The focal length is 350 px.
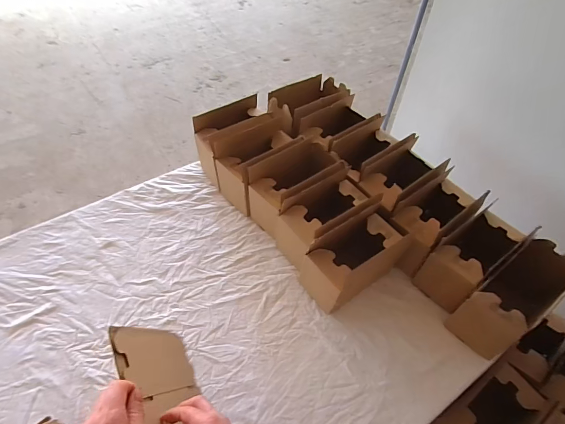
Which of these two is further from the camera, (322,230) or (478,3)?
(478,3)

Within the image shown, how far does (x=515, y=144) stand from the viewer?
1.10 metres

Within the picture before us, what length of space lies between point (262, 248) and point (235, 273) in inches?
3.72

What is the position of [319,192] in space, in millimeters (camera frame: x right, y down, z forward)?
(78, -42, 743)

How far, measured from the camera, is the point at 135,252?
0.84m

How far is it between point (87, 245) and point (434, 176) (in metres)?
0.82

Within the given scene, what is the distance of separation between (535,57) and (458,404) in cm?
90.2

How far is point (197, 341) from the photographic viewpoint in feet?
2.35

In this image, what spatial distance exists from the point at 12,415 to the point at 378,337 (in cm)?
69.7

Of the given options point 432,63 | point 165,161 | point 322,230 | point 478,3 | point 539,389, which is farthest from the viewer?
point 165,161

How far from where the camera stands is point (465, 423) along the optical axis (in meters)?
0.71

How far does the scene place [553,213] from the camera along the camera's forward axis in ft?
3.47

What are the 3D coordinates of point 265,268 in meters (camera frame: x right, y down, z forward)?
(-0.041, 0.132, 0.826)

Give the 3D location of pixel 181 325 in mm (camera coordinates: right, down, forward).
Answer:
(-211, 236, 731)

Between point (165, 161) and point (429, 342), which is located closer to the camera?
point (429, 342)

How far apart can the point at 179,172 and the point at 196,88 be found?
164.8 centimetres

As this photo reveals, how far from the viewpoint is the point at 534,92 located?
1000mm

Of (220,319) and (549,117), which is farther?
(549,117)

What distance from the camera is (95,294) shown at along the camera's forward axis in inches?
30.26

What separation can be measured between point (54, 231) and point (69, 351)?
0.30m

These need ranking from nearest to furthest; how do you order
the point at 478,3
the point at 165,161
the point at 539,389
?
1. the point at 539,389
2. the point at 478,3
3. the point at 165,161

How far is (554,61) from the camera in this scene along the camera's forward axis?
91.9 centimetres

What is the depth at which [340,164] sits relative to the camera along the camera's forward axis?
2.638ft
